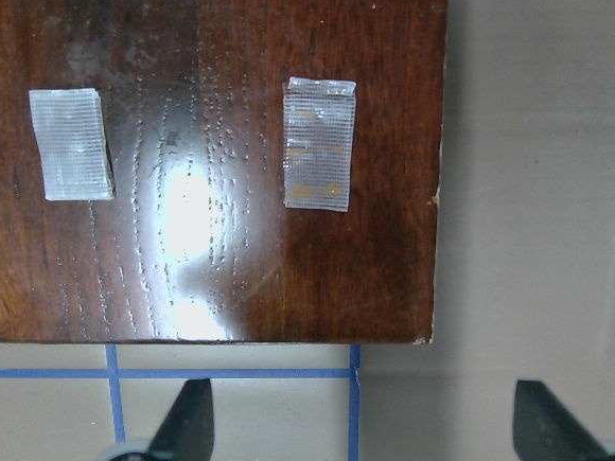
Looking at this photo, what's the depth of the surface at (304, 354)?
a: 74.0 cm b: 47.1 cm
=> b
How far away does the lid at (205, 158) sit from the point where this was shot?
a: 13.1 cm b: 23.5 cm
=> b
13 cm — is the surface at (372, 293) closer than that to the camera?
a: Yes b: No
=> b
